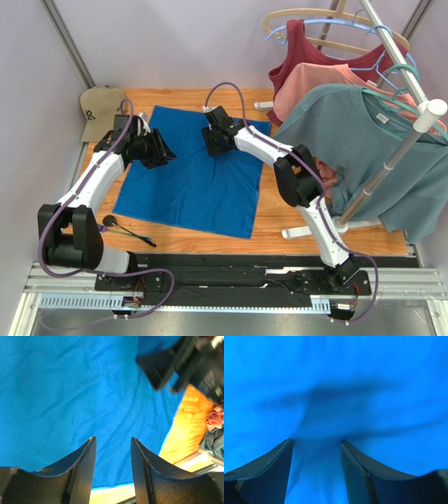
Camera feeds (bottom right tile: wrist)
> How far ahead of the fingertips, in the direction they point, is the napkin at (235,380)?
Around 0.040 m to go.
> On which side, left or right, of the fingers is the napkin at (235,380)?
Left, that's it.
